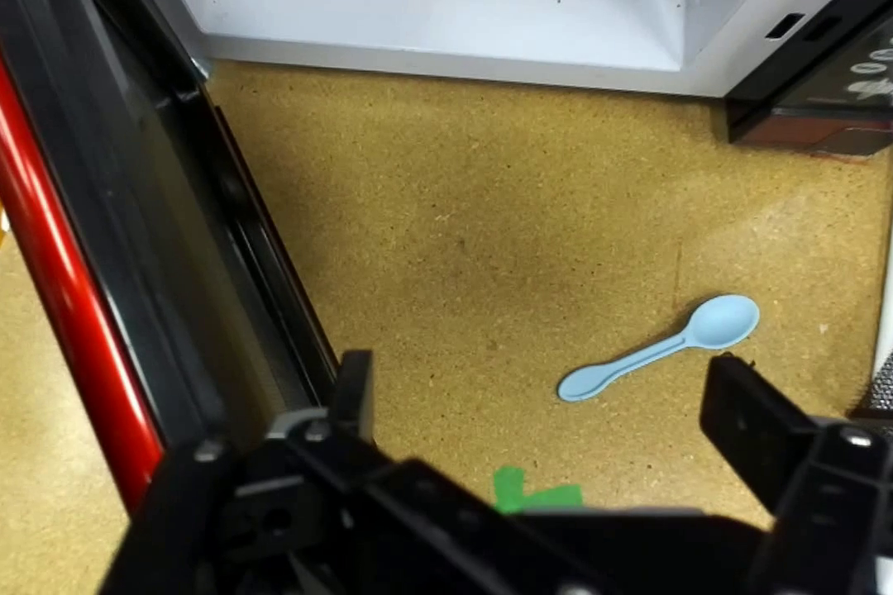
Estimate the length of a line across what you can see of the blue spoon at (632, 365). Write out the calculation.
Actual size ≈ 14.3 cm
Edge pixels: (564, 400), (755, 305)
Size in pixels = √((755 - 564)² + (400 - 305)²) = 213 px
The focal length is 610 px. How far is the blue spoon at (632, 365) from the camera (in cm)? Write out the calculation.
Depth = focal length · actual size / size in pixels = 610 · 14.3 / 213 = 41.0 cm
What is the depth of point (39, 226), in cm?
14.0
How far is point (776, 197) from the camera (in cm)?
42.5
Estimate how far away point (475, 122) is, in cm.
42.6
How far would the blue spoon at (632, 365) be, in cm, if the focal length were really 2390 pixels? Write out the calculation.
Depth = focal length · actual size / size in pixels = 2390 · 14.3 / 213 = 160.5 cm
